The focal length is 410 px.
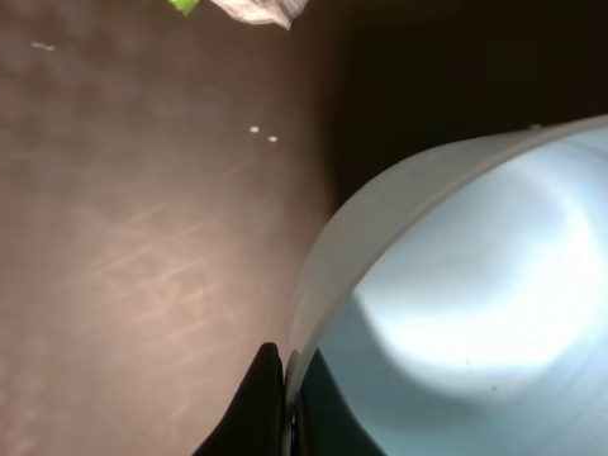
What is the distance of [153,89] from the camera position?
0.449ft

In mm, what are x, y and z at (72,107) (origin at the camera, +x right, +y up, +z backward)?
(-80, 42, -137)

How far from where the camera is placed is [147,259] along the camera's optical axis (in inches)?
6.09

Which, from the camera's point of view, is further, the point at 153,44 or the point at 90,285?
the point at 90,285

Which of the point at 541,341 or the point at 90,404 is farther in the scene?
the point at 90,404

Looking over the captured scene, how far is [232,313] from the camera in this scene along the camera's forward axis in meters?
0.163

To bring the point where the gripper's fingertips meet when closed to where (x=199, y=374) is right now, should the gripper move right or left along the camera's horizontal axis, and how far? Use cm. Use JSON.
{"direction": "left", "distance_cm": 3.9}

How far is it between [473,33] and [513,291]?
8.7 cm

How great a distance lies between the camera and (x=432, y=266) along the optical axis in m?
0.136

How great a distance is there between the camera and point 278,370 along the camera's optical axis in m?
0.079

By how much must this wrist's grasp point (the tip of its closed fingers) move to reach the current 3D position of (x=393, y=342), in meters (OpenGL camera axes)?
(0.036, -0.004, -0.046)

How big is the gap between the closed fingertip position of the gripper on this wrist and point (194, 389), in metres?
0.096

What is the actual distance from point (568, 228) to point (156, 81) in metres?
0.145

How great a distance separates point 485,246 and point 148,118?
0.398 feet

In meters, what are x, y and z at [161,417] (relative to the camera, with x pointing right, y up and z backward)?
(-0.063, -0.084, -0.179)

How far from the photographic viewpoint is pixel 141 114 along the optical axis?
5.47 inches

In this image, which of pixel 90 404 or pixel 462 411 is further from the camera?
pixel 90 404

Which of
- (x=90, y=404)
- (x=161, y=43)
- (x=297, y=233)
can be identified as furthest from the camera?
(x=90, y=404)

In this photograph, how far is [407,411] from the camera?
14.4 cm

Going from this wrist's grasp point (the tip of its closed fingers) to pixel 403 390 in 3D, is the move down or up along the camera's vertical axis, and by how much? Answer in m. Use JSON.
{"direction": "down", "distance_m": 0.022}

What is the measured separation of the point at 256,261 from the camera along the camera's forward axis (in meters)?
0.157

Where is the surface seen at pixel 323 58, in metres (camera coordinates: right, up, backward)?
(0.006, 0.056, -0.137)

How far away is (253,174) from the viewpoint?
0.147 m

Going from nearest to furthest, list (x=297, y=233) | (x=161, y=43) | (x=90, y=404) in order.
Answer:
(x=161, y=43), (x=297, y=233), (x=90, y=404)

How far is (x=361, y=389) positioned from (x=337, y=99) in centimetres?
9.8

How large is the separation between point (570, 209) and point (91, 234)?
16.6 centimetres

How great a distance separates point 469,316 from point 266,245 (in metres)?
0.075
